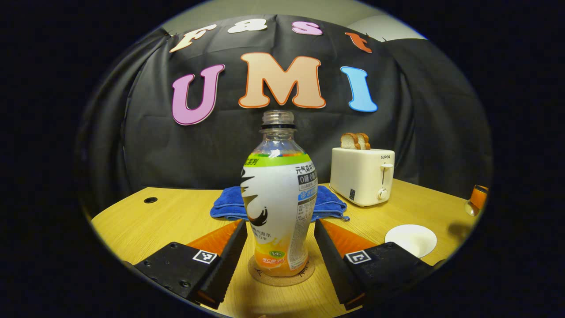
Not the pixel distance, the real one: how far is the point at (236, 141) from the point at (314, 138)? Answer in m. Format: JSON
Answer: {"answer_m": 0.315}
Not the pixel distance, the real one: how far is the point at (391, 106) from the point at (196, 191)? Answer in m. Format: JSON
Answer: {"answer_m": 1.031}
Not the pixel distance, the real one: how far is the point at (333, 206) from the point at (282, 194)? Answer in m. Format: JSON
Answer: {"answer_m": 0.247}
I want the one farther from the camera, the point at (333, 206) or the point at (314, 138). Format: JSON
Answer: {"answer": "point at (314, 138)"}
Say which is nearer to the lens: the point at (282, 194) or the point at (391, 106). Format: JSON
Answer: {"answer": "point at (282, 194)"}
